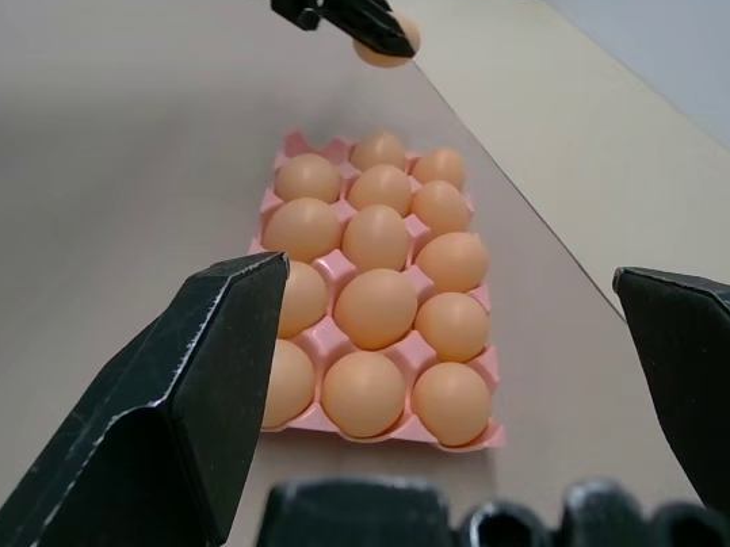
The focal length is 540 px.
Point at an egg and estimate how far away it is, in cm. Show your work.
Location: (365, 386)
Endpoints: (334, 364), (393, 423)
Size in the image = √((393 - 334)² + (423 - 364)²) = 83 px
Real size ≈ 3.8 cm
Distance = focal length · real size / size in the image = 540 · 3.8 / 83 = 24.7 cm
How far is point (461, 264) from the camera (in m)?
0.32
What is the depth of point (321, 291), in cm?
27.3
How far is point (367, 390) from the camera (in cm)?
23.8
